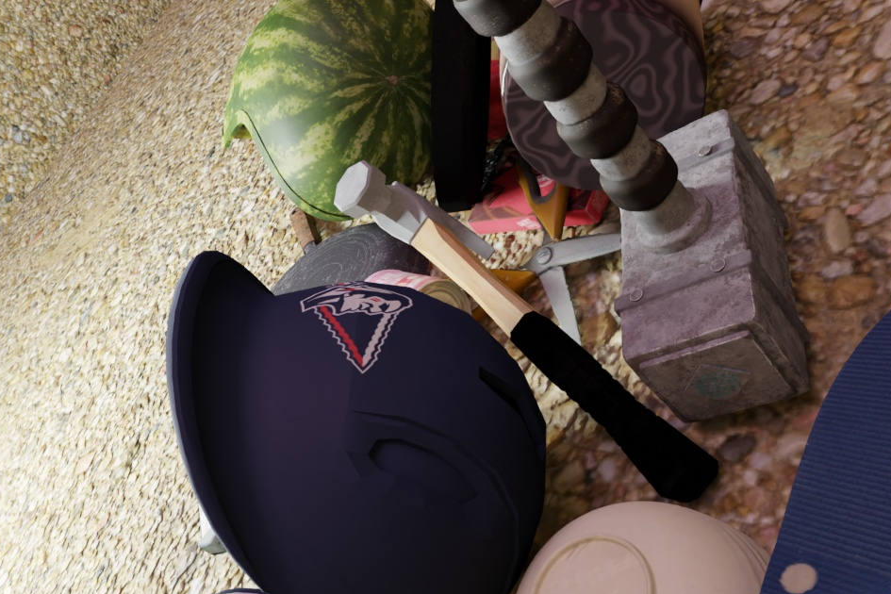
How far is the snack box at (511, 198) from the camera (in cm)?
73.4
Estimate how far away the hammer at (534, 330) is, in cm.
57.6
